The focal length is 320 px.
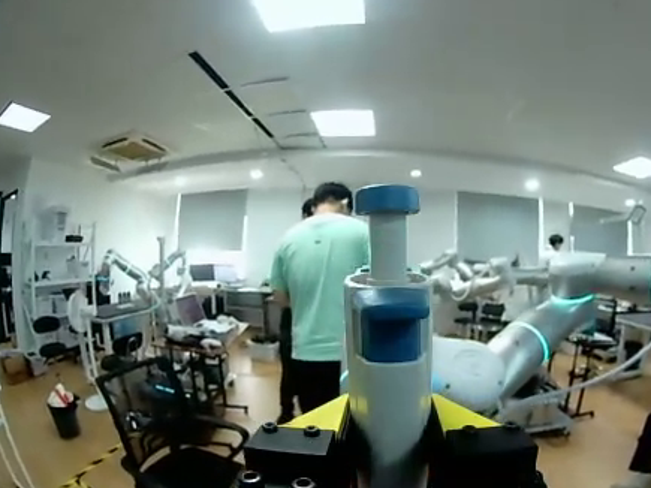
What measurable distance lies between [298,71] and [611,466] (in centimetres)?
353.6

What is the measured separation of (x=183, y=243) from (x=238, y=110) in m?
3.95

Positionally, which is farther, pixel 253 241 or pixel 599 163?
pixel 253 241

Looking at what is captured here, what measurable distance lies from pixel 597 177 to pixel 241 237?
19.556 ft

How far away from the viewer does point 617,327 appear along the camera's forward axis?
8.010 ft

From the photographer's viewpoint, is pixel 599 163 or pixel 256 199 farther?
pixel 256 199

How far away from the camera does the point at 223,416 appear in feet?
7.23

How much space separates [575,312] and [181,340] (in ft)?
6.53

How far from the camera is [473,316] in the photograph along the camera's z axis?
3803mm

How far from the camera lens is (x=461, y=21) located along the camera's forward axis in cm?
138.4

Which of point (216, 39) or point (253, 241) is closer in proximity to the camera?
point (216, 39)

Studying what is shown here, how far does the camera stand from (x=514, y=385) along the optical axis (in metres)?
0.41

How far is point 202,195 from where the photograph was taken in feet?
19.64

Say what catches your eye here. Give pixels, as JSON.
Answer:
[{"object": "pipette", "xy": [388, 355]}]

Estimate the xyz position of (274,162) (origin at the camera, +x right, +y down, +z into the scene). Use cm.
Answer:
(-70.6, -109.3, 415.4)

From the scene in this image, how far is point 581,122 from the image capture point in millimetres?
2096

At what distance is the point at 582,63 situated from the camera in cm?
134.3

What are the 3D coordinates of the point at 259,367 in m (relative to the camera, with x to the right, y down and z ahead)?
(-0.804, 1.391, 3.435)
